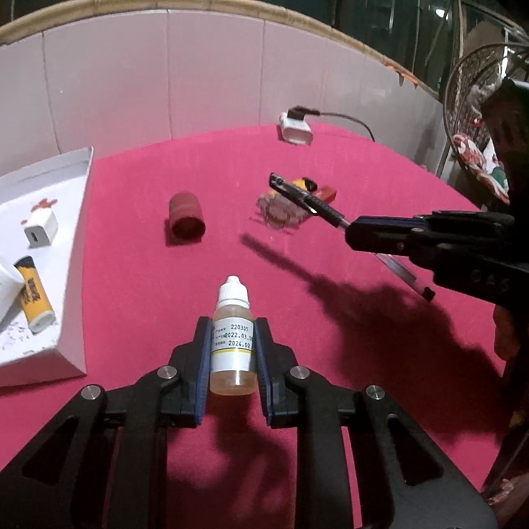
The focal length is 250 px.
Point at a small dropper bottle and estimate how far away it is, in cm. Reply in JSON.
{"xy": [232, 375], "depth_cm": 9.6}
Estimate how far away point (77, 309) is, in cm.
14.4
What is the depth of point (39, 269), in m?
0.18
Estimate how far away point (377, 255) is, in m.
0.14
